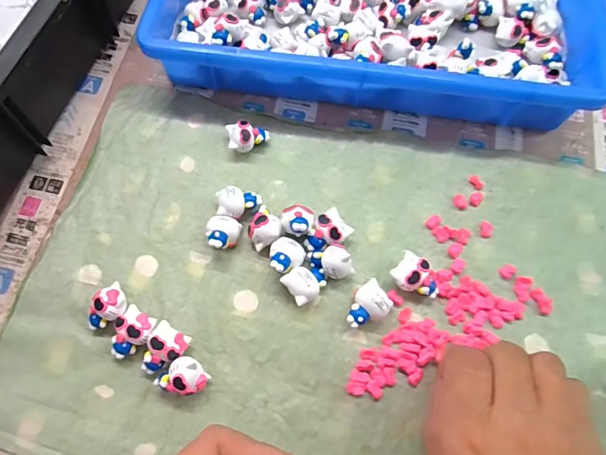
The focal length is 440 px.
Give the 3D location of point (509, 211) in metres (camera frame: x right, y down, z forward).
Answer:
(0.162, -0.013, 0.362)

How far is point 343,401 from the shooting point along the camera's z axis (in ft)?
0.994

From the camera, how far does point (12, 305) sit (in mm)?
313

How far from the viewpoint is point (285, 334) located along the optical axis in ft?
1.031

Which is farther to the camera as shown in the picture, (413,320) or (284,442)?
(413,320)

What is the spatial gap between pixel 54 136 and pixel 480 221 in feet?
1.193

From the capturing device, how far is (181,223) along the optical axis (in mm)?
344

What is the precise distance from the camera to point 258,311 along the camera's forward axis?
32.0 centimetres

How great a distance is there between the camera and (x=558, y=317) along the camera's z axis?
1.091ft

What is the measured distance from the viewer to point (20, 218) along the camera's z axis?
34.2cm

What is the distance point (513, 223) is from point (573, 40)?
0.171m

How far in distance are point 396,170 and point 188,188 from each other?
171 mm

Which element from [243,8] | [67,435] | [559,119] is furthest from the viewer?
[243,8]

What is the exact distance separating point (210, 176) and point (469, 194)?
211 mm

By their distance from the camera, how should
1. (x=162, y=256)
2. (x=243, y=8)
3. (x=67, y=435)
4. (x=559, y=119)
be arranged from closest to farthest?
(x=67, y=435), (x=162, y=256), (x=559, y=119), (x=243, y=8)

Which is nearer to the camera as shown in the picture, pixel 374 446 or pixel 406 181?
pixel 374 446

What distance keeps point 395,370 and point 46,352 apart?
0.246 metres

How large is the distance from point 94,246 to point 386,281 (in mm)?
227

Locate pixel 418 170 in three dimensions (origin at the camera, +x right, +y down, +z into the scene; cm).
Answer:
(9.4, -4.6, 36.9)

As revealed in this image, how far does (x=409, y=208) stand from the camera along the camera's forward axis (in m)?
0.356

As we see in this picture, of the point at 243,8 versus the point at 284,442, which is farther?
the point at 243,8

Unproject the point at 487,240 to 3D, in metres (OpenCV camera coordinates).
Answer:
(0.141, 0.010, 0.352)

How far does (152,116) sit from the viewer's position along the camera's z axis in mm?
380
